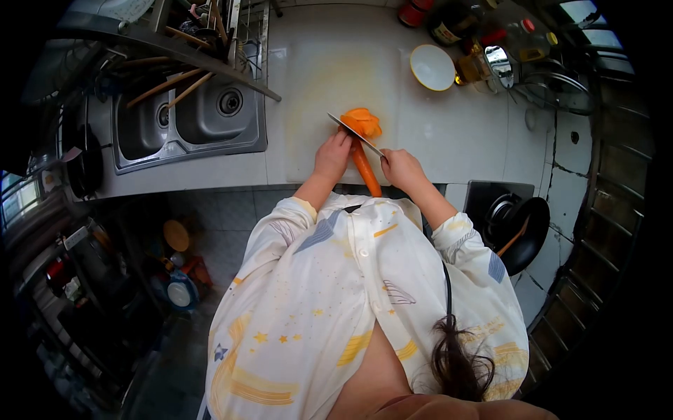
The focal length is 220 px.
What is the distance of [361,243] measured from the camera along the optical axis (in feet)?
1.076

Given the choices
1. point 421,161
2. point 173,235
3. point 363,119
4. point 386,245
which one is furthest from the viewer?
point 173,235

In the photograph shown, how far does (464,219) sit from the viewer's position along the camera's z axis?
358 mm

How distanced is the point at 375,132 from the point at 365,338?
0.468m

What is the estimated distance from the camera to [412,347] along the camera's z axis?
179 mm

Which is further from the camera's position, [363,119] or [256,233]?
[363,119]

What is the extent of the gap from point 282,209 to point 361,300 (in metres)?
0.208

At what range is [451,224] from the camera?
14.09 inches

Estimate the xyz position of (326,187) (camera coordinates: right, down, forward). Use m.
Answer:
(-0.014, -0.042, 0.440)

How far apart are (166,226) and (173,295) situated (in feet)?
1.657

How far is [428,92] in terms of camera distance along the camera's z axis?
1.616 ft

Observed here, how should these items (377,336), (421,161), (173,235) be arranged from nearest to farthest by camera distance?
1. (377,336)
2. (421,161)
3. (173,235)

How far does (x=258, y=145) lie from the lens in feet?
1.807

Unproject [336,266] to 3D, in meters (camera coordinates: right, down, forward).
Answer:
(0.005, 0.072, 0.258)

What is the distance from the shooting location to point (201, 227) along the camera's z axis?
1.405 m

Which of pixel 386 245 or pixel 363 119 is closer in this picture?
pixel 386 245

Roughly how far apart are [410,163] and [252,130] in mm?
417

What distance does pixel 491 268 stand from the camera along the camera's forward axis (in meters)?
0.275

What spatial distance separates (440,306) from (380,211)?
0.204m

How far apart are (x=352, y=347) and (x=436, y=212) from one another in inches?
11.74

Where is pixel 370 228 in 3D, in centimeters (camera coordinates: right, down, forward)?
(6.2, 3.4, 34.9)

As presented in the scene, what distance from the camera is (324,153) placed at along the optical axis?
45.2 centimetres
